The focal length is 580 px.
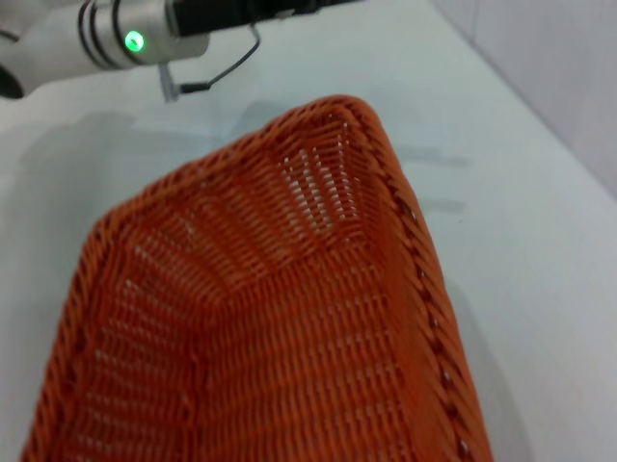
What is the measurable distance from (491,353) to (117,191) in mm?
380

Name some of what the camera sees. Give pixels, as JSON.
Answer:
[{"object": "basket", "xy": [290, 319]}]

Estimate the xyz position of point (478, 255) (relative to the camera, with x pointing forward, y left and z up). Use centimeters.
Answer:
(44.9, -12.5, -1.8)

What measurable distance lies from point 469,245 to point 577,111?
17.3cm

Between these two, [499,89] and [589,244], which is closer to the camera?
[589,244]

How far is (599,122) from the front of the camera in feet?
1.610

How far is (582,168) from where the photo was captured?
520mm

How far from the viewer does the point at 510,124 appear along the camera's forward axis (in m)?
0.576

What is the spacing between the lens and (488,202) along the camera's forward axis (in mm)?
493

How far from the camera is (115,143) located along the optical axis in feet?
2.067

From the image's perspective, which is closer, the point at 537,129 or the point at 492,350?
the point at 492,350

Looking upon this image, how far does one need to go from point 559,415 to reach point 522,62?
384 millimetres

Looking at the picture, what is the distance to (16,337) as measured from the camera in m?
0.453

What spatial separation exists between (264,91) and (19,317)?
0.351 meters

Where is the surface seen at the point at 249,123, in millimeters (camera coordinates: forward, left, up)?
(625, 70, 117)

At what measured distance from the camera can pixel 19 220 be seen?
553 mm

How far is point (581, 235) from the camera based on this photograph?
0.457m

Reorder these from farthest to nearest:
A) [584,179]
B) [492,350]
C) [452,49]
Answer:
[452,49]
[584,179]
[492,350]
